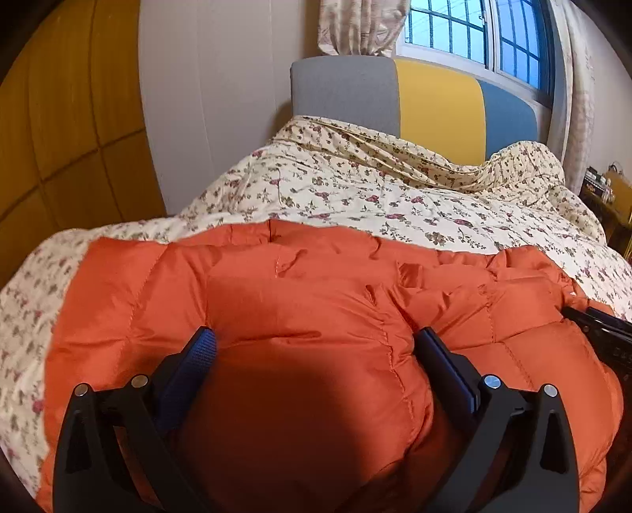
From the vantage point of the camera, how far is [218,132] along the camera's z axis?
105.9cm

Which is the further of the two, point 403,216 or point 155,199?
point 155,199

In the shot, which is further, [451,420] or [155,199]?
[155,199]

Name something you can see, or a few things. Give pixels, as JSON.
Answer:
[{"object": "puffy orange quilted jacket", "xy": [316, 284]}]

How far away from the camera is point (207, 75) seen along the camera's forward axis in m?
0.852

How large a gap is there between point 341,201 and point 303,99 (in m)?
0.519

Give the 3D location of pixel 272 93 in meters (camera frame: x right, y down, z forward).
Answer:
(-0.199, -0.794, 0.925)

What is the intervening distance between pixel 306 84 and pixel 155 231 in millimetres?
731

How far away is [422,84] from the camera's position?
63.7 centimetres

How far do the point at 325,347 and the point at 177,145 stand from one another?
1.451m

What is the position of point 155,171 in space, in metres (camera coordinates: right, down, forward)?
(-0.986, -0.572, 1.198)

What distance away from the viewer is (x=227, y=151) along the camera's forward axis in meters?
1.124

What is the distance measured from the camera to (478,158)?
71.6cm

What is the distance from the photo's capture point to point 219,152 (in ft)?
3.702

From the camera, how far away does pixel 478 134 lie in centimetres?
68.0

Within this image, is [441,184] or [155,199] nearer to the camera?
[441,184]

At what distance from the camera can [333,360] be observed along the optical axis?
0.089 metres

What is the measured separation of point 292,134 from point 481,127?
72.4cm
